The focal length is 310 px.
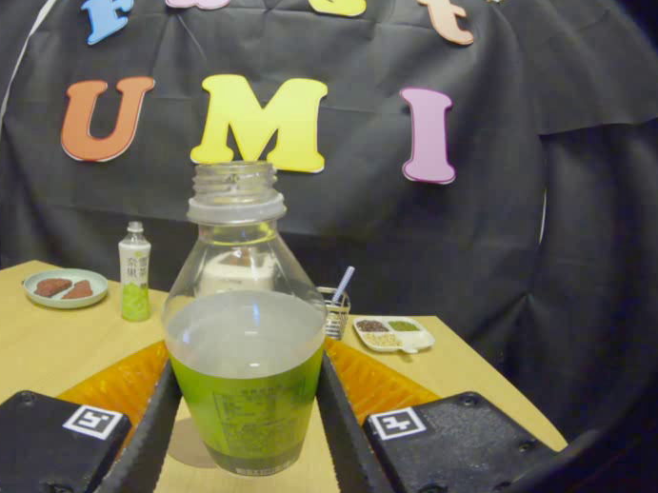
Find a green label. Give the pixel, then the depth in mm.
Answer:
[252,413], 98 mm

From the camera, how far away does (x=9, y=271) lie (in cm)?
47.0

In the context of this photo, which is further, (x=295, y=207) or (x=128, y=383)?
(x=295, y=207)

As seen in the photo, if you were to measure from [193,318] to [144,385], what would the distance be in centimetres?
3.9

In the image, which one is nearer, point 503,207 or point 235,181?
point 235,181

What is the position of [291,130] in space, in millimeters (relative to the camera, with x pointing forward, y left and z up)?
(716, 83, 331)

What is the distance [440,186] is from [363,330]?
47.1 centimetres

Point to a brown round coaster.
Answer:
(191, 443)

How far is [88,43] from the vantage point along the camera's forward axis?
0.55m

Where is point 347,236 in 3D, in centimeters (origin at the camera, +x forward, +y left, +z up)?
(76.9, -4.6, 2.8)

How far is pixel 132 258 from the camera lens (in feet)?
1.53

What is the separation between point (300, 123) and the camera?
2.353 feet

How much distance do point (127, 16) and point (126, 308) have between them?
106.5cm

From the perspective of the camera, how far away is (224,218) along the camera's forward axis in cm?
9.3

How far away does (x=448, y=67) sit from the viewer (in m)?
0.74

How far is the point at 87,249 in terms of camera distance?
661mm

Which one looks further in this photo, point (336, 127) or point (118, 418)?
point (336, 127)

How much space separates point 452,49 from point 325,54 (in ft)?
1.47

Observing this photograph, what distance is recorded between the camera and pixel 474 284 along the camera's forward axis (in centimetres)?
82.4
